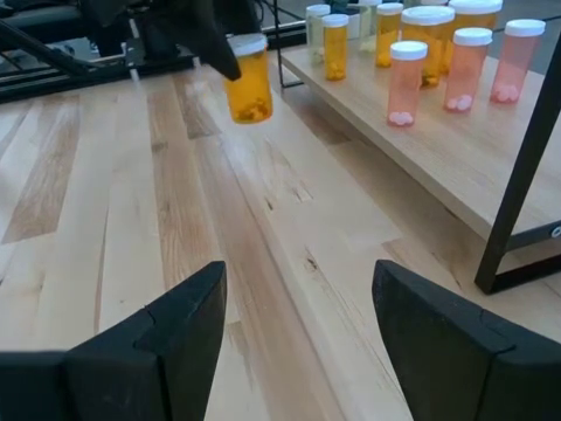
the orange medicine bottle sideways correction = left: 1.1 in
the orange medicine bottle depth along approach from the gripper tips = 10.3 in
